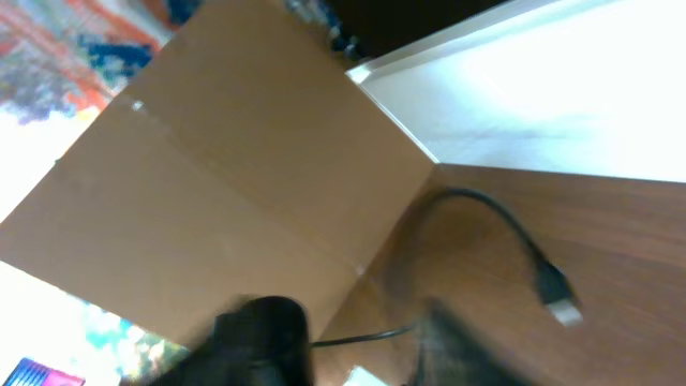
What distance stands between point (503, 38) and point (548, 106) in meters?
0.159

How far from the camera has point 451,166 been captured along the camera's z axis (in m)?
1.046

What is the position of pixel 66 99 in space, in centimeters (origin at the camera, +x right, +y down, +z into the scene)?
(-148.9, -50.3, 187.8)

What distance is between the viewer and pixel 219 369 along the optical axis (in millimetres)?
65

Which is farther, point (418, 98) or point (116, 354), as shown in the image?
point (116, 354)

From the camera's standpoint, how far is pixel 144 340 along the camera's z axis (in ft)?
7.204

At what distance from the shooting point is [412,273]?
89.4cm

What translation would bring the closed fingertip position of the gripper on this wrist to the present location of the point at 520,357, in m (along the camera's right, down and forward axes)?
(0.306, 0.247, 0.490)

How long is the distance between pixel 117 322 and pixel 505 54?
2487 millimetres

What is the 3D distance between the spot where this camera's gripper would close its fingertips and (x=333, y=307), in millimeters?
969

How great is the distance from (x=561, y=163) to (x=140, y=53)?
7.104 feet

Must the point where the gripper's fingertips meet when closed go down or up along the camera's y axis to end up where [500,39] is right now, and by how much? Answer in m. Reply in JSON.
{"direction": "up", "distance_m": 0.277}

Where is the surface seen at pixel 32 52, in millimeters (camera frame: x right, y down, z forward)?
(-1590, -721, 1785)

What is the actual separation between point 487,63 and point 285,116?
484 mm

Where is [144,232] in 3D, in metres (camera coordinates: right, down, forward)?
(-0.445, 0.093, 0.786)

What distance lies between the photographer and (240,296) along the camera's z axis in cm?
89.3

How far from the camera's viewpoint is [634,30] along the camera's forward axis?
420 millimetres

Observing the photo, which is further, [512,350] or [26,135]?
[26,135]

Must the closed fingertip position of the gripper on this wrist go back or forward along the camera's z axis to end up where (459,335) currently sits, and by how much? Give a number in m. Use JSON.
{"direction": "back", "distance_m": 0.025}

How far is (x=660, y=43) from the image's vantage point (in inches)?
16.33

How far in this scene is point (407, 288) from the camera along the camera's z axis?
0.871 metres

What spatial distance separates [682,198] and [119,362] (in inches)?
106.82

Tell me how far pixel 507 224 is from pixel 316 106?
1.794 ft

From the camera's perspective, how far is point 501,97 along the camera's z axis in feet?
2.182

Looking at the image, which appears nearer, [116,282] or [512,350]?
[512,350]

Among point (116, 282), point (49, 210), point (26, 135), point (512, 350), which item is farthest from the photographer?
point (26, 135)

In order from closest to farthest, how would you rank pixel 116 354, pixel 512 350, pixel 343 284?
pixel 512 350 → pixel 343 284 → pixel 116 354
